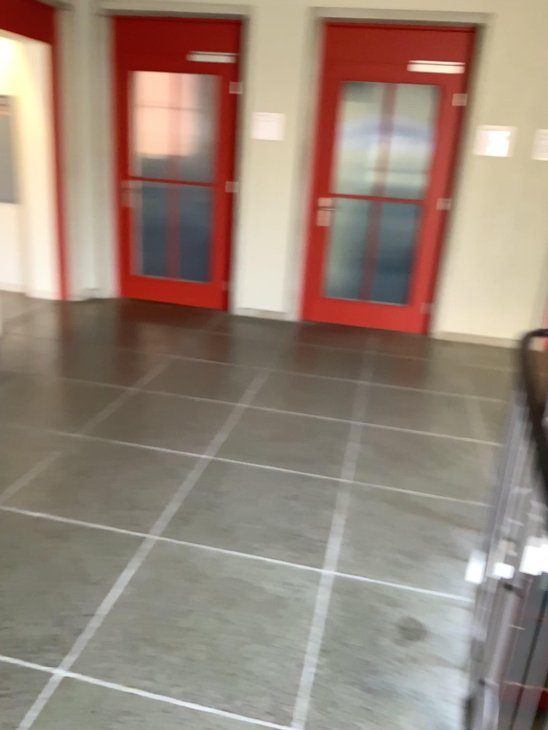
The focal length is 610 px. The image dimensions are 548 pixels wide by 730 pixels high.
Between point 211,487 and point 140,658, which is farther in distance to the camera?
point 211,487

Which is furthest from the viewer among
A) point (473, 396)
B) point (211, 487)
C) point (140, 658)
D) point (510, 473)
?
point (473, 396)

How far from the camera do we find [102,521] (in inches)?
95.7

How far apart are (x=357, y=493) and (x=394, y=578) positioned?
588mm

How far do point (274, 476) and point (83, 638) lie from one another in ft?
3.95

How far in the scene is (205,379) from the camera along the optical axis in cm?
395

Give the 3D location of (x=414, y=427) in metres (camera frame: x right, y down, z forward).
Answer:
(0.79, 0.37, 3.51)

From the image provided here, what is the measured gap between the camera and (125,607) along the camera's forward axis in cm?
201

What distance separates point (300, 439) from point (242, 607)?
1302 mm

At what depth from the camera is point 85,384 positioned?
374 cm

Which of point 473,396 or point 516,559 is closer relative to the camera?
point 516,559

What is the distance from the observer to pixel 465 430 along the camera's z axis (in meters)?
3.52

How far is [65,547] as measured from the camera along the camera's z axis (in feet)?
7.44

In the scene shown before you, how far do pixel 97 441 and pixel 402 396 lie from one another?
193cm

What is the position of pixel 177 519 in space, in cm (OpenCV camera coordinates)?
(-40, 63, 249)

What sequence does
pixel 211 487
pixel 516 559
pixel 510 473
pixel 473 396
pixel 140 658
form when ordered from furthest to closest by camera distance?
pixel 473 396
pixel 211 487
pixel 510 473
pixel 140 658
pixel 516 559

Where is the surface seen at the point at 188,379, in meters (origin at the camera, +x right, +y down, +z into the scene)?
(-0.56, 0.11, 3.94)

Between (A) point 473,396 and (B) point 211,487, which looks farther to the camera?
(A) point 473,396

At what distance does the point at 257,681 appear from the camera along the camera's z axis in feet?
5.82

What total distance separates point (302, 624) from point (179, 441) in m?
1.34

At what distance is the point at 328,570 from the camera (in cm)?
226

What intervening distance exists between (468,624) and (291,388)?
2.08 m

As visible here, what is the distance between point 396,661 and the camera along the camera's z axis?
188 cm
